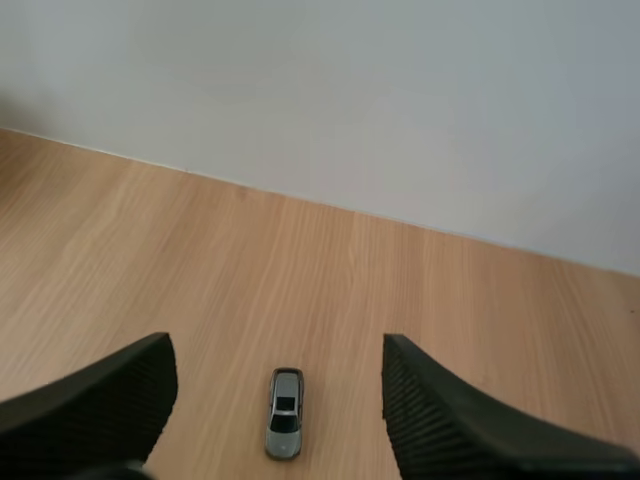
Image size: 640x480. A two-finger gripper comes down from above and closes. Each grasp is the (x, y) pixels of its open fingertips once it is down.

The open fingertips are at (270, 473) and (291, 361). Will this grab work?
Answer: Yes

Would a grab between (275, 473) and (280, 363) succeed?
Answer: Yes

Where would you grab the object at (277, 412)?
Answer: [[254, 412], [314, 415]]

